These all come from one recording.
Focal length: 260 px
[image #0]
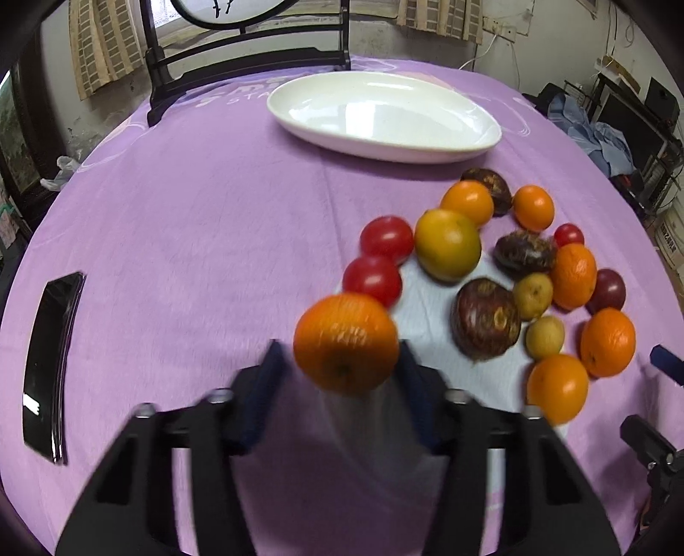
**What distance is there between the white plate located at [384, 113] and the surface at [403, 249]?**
Around 8.4 inches, point to point.

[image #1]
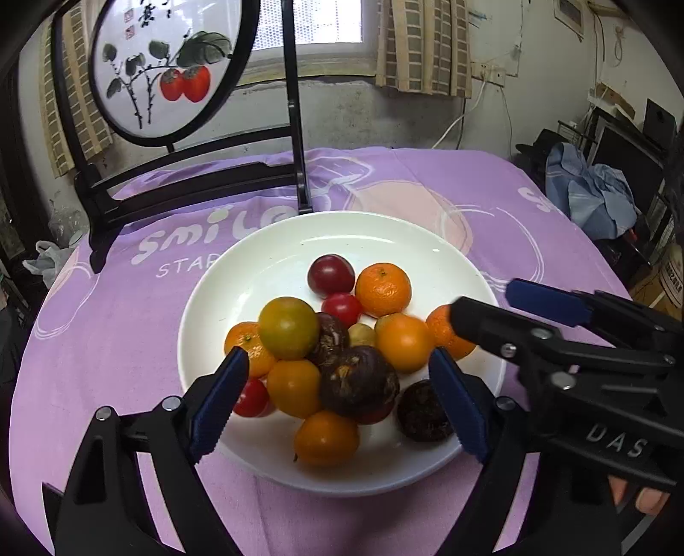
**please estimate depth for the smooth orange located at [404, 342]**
Maybe 5.8 inches.

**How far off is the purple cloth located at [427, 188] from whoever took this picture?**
13.3 inches from the camera.

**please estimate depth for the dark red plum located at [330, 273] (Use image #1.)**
About 8.1 inches from the camera.

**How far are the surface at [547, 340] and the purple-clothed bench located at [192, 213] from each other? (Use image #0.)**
They're about 9.6 inches apart.

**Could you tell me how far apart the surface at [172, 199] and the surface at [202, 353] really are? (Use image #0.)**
Around 5.6 inches, point to point.

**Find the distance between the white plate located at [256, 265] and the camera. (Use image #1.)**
It's 9.6 inches away.

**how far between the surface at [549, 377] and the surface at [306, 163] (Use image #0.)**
The distance is about 8.7 inches.

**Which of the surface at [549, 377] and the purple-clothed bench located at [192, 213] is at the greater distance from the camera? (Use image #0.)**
the purple-clothed bench located at [192, 213]

